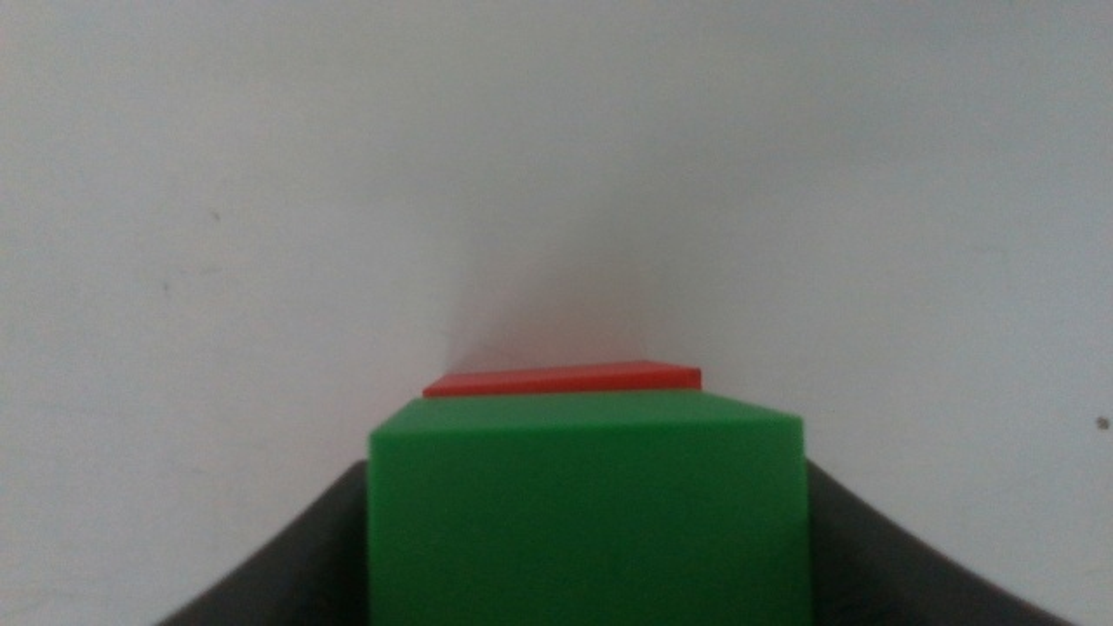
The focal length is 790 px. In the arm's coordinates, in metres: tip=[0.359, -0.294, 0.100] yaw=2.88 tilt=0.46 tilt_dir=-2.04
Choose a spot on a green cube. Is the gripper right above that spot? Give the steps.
Green cube: pixel (588, 520)
Going straight down, the gripper lands at: (589, 506)
Error right in the image ≈ -0.004 m
Error up in the image ≈ 0.002 m
Image right, in the arm's axes = (cos(yaw), sin(yaw)) = (cos(2.88), sin(2.88)) = (-0.966, 0.259)
Image up, in the arm's axes = (-sin(yaw), cos(yaw)) = (-0.259, -0.966)
Move = error right * image right + error up * image up = -0.004 * (-0.966, 0.259) + 0.002 * (-0.259, -0.966) = (0.003, -0.003) m
Target = tip + move = (0.359, -0.294) + (0.003, -0.003) = (0.362, -0.297) m
Distance to move = sqrt(0.003^2 + (-0.003)^2) = 0.004 m
Lined up (within 0.02 m)? 0.004 < 0.02, so yes
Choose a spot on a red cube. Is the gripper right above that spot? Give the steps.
Red cube: pixel (566, 378)
Going straight down, the gripper lands at: (589, 506)
Error right in the image ≈ 0.002 m
Error up in the image ≈ 0.018 m
Image right, in the arm's axes = (cos(yaw), sin(yaw)) = (cos(2.88), sin(2.88)) = (-0.966, 0.259)
Image up, in the arm's axes = (-sin(yaw), cos(yaw)) = (-0.259, -0.966)
Move = error right * image right + error up * image up = 0.002 * (-0.966, 0.259) + 0.018 * (-0.259, -0.966) = (-0.007, -0.017) m
Target = tip + move = (0.359, -0.294) + (-0.007, -0.017) = (0.352, -0.311) m
Distance to move = sqrt((-0.007)^2 + (-0.017)^2) = 0.018 m
Lined up (within 0.02 m)? 0.018 < 0.02, so yes
